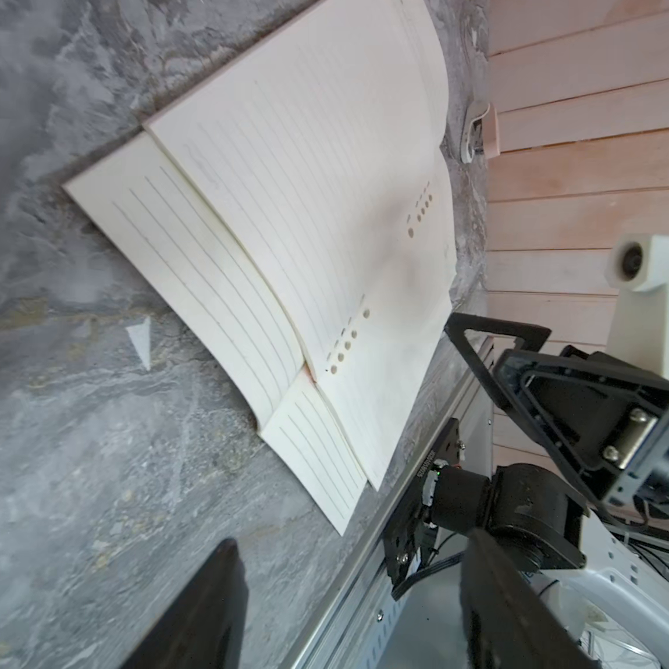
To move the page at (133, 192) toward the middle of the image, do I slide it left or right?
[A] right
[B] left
A
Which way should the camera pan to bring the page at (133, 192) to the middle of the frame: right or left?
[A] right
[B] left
B
